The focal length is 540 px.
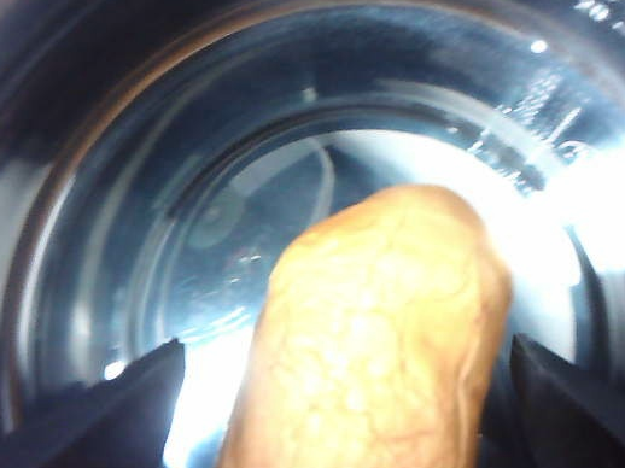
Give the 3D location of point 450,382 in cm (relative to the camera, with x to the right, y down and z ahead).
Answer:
(2.3, 2.5, 9.0)

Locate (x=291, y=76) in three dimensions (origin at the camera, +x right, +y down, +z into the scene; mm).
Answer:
(-6, -46, 160)

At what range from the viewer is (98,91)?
14.7 centimetres

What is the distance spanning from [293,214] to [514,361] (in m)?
0.078

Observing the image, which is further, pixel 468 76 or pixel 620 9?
pixel 468 76

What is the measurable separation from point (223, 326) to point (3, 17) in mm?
96

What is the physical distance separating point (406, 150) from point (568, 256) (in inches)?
2.20

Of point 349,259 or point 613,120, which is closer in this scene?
point 349,259

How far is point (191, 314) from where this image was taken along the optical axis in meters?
0.169

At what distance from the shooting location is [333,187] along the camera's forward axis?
6.60 inches

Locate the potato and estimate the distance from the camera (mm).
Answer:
[368,358], 89 mm

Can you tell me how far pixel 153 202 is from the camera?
17.0cm

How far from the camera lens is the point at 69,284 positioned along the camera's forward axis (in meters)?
0.163

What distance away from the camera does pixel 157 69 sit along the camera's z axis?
5.93 inches

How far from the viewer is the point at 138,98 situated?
154 mm

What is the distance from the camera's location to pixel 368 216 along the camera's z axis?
0.099 m

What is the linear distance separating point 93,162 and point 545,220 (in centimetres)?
12.9
